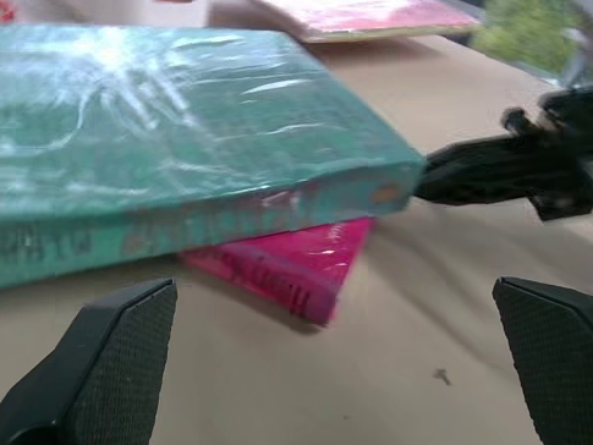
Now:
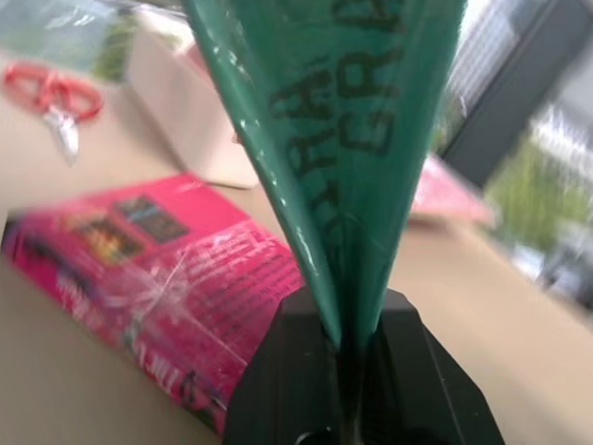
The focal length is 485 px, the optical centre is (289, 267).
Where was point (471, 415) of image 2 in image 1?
on the gripper
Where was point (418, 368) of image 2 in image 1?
on the gripper
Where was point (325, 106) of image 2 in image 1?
moved
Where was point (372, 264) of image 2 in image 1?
moved
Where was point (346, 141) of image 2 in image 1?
moved
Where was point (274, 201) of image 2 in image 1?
moved
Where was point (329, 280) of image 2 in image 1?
moved
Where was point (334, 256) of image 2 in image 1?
moved
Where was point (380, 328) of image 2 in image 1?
on the gripper
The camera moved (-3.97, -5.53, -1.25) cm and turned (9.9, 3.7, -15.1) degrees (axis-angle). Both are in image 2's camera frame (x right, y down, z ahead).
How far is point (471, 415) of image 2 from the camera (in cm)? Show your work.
Match in image 1: it moves with the camera, so can't triangulate
Depth by eye ≈ 6.4 cm
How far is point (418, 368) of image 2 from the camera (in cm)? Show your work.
Match in image 1: it moves with the camera, so can't triangulate
Depth by eye ≈ 6.7 cm
